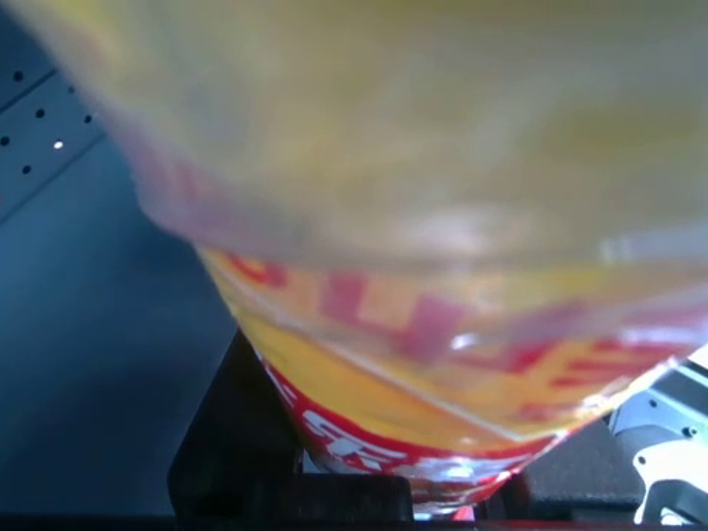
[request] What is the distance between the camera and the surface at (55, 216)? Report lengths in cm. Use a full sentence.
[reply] From where the picture was taken, the surface at (55, 216) is about 28.0 cm away.
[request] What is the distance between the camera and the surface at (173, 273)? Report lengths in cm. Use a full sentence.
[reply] From where the picture was taken, the surface at (173, 273) is about 27.6 cm away.
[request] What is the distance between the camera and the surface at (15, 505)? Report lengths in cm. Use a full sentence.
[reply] From where the picture was taken, the surface at (15, 505) is about 21.3 cm away.
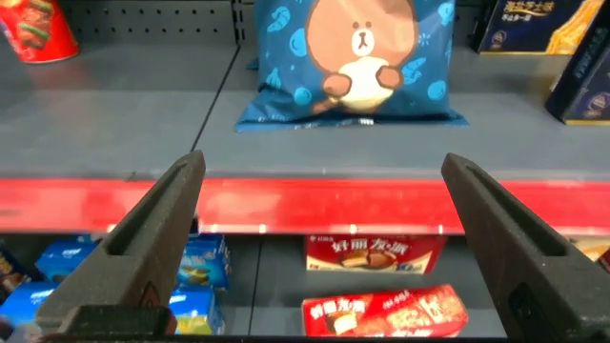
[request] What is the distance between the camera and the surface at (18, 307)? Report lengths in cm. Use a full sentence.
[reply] From where the picture was taken, the surface at (18, 307) is about 44.1 cm away.
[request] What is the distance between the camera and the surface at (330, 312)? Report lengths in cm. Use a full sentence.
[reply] From where the picture was taken, the surface at (330, 312) is about 48.4 cm away.
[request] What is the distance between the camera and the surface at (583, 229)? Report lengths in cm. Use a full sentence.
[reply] From where the picture was taken, the surface at (583, 229) is about 26.0 cm away.
